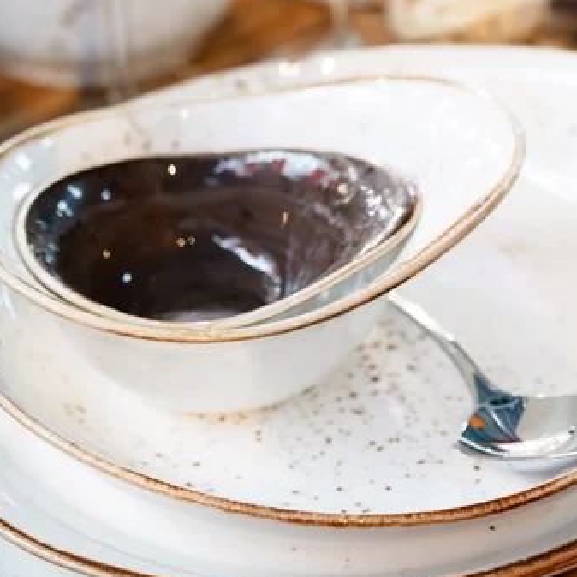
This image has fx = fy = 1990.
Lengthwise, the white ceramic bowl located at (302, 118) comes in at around 6.9 inches.
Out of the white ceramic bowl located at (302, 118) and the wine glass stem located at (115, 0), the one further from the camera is the wine glass stem.
